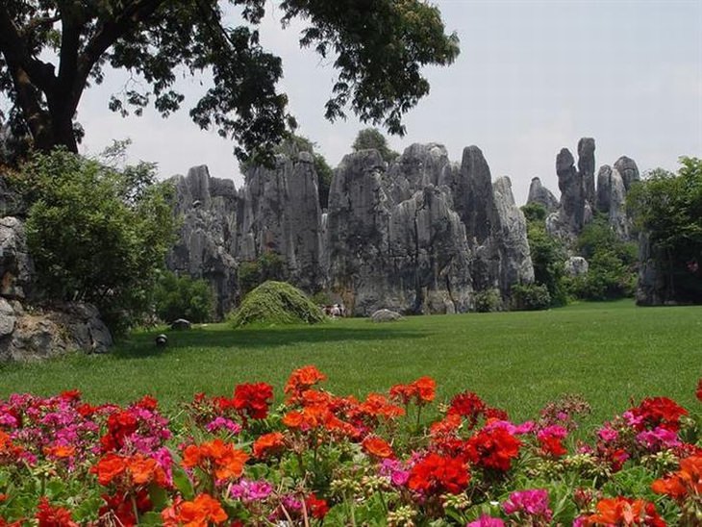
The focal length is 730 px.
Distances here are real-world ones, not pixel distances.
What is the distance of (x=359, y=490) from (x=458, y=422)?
92cm

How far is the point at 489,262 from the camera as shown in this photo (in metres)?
54.4

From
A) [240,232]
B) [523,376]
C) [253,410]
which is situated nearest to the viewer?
[253,410]

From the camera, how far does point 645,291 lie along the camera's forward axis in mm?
50188

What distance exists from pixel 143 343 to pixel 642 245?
44.7 m

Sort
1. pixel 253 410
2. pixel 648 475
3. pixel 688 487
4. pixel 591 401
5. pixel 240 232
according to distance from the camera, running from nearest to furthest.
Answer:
pixel 688 487
pixel 648 475
pixel 253 410
pixel 591 401
pixel 240 232

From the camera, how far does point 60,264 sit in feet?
42.1

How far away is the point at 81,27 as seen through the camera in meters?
17.5

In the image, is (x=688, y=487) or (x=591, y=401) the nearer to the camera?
(x=688, y=487)

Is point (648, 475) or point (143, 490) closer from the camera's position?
point (143, 490)

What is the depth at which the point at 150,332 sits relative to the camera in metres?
22.9

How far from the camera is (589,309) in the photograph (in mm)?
42750

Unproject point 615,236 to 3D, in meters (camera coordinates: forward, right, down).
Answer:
(72.38, 26.42, -2.73)

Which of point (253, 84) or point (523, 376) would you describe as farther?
point (253, 84)

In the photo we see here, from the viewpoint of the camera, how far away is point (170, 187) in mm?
15094

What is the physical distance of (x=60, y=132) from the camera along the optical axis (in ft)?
56.1

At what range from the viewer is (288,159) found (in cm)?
5728

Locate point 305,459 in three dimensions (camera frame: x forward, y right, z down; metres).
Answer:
(3.00, -0.19, 0.81)

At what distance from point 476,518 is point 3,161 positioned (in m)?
18.2

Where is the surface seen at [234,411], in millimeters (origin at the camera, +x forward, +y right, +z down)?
(3930, -633, 799)

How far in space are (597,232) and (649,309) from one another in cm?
3940

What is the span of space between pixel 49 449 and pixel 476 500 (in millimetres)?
1705

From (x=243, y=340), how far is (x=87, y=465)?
42.2 ft
